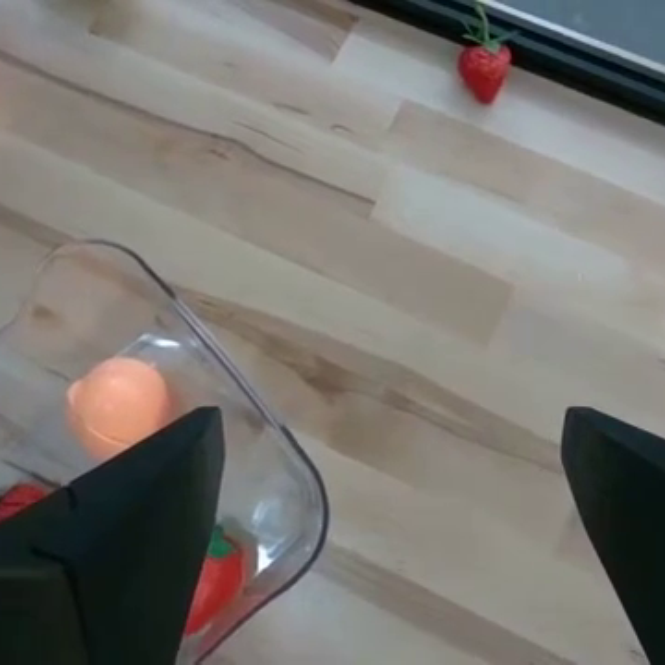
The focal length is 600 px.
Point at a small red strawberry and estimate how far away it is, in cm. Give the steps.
Location: (486, 58)
Edges: (465, 48), (509, 59)
Apparent span = sqrt((509 - 465)**2 + (59 - 48)**2) = 45 px
Real span ~ 2.8 cm
Distance = focal length * real span / apparent span = 600 * 2.8 / 45 = 37.3 cm
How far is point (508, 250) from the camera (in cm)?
36.2
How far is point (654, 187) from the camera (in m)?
0.37
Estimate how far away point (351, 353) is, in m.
0.35
